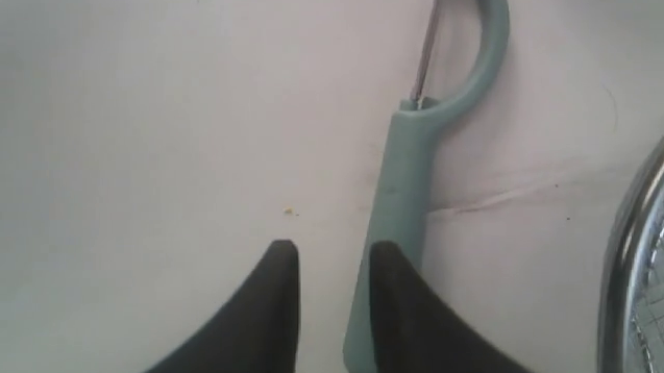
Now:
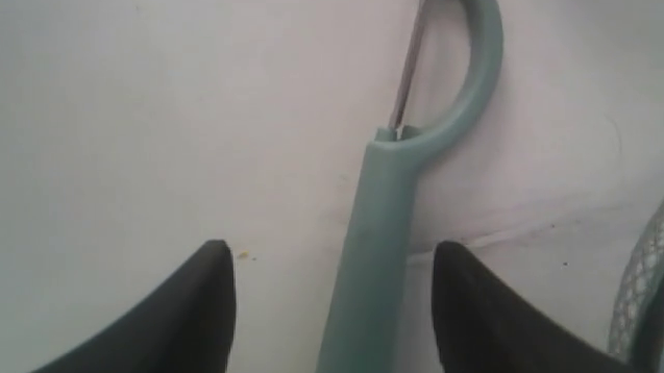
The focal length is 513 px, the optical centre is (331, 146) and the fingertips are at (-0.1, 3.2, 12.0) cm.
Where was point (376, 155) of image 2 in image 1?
[400, 123]
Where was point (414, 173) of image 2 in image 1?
[433, 139]
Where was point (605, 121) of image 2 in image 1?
[602, 93]
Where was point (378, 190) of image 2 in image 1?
[403, 152]
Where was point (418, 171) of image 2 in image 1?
[436, 137]
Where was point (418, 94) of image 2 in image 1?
[436, 70]
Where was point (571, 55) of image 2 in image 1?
[572, 35]
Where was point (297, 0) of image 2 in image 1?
out of view
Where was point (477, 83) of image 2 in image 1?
[487, 60]
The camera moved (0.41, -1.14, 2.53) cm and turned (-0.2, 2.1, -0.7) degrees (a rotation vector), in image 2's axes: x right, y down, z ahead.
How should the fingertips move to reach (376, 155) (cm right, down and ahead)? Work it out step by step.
Match in image 1: (400, 123)
Lens distortion: small
Corrected for the turn = (400, 123) rotated by (0.2, -2.1, 0.7) degrees = (381, 122)
Shift in y = 122 - 155 = -33 px
Pixels from centre = 122 - 146 = -24 px
Depth = (focal length · move down - pixels from centre · move ahead) / shift = (513 · (-1.14) - (-24) · 2.53) / (-33) = (-584.82 - (-60.72)) / (-33) = -524.1 / (-33) = 15.9 cm
Right of the camera = (x - centre x) · depth / focal length = (376 - 331) · 15.9 / 513 = 1.4 cm
Down from the camera = (y - centre y) · depth / focal length = (155 - 146) · 15.9 / 513 = 0.3 cm
Offset = (right, down, depth) - fingertips = (1.4, 0.3, 15.9) - (-0.1, 3.2, 12.0) = (1.5, -2.9, 3.9) cm
Between the fingers? no
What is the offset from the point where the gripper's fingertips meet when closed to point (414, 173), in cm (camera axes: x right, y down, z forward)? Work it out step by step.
Match in image 1: (433, 139)
Lens distortion: small
Corrected for the turn = (433, 139) rotated by (0.2, -2.1, 0.7) degrees = (414, 138)
Shift in y = 138 - 173 = -35 px
Pixels from centre = 138 - 146 = -8 px
Depth = (focal length · move down - pixels from centre · move ahead) / shift = (513 · (-1.14) - (-8) · 2.53) / (-35) = (-584.82 - (-20.24)) / (-35) = -564.58 / (-35) = 16.1 cm
Right of the camera = (x - centre x) · depth / focal length = (414 - 331) · 16.1 / 513 = 2.6 cm
Down from the camera = (y - centre y) · depth / focal length = (173 - 146) · 16.1 / 513 = 0.8 cm
Offset = (right, down, depth) - fingertips = (2.6, 0.8, 16.1) - (-0.1, 3.2, 12.0) = (2.7, -2.4, 4.1) cm
Between the fingers? no
